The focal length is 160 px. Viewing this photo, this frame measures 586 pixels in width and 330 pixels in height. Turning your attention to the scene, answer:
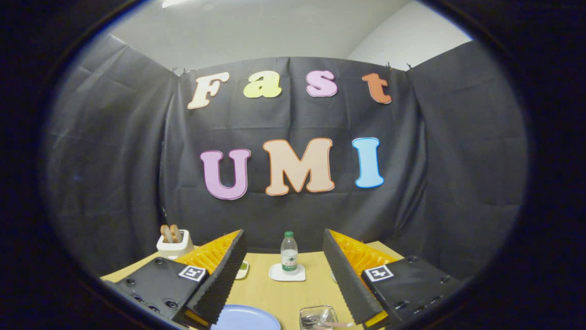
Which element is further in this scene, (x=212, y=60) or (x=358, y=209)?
(x=212, y=60)

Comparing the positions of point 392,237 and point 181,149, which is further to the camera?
point 181,149

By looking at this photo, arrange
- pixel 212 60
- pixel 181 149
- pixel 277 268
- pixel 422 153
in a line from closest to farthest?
pixel 277 268 → pixel 422 153 → pixel 181 149 → pixel 212 60

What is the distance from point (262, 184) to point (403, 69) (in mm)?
1656

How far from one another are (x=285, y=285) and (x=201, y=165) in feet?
2.65

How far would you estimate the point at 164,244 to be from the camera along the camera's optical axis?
0.39 m

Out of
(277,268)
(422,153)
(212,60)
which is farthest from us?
(212,60)

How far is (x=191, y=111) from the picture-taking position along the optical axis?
2.967 ft

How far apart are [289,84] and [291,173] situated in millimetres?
640

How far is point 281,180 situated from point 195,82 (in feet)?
3.60

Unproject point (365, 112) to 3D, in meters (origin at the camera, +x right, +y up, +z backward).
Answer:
(0.416, 0.347, -0.843)

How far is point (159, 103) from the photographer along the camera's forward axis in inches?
32.57

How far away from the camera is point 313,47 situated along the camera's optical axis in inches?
85.26

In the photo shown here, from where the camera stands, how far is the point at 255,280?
1.475 feet

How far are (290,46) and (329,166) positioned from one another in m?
2.67

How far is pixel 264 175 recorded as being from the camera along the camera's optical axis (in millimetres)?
829

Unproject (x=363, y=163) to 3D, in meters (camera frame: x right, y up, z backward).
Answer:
(0.364, 0.007, -0.801)

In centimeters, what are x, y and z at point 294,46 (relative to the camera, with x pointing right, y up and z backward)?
(3.0, 233.8, -210.8)

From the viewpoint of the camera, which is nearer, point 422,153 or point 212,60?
point 422,153

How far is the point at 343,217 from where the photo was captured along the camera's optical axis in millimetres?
787

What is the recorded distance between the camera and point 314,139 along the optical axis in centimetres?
84.9

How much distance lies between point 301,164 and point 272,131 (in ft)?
0.85

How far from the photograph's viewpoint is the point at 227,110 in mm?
900
